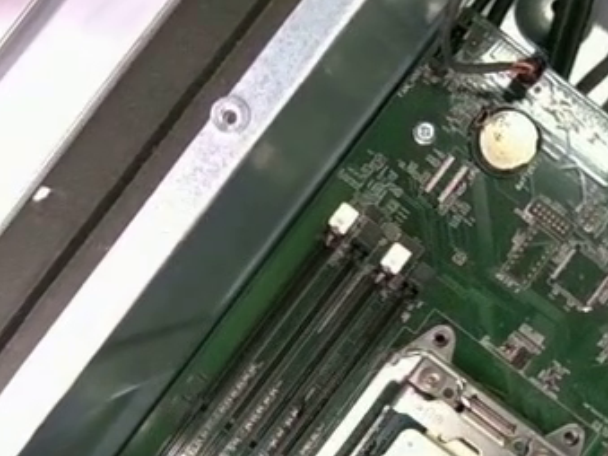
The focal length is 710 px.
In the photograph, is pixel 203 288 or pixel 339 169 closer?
pixel 203 288

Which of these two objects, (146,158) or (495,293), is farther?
(495,293)

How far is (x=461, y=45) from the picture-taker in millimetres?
238

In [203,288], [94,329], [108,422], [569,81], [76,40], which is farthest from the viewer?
[76,40]

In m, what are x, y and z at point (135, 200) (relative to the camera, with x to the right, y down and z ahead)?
(-0.021, -0.003, 0.094)

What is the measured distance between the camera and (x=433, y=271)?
0.216m

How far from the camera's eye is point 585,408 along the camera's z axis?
230 millimetres

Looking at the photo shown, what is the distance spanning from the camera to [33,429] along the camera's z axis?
3.69 inches

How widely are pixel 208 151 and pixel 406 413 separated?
0.530ft

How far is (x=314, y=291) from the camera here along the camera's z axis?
0.238 meters

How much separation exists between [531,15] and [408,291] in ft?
0.372

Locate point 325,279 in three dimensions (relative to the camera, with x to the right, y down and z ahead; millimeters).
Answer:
(8, 17, 238)

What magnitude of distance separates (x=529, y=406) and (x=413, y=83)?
117 millimetres

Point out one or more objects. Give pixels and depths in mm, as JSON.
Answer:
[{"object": "coin cell battery", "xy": [504, 140], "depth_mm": 232}]

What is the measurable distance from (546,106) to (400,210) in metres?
0.061

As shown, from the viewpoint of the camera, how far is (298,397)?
236 mm

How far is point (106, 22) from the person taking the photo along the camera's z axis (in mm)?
275

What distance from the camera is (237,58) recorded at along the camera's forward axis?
0.093 meters
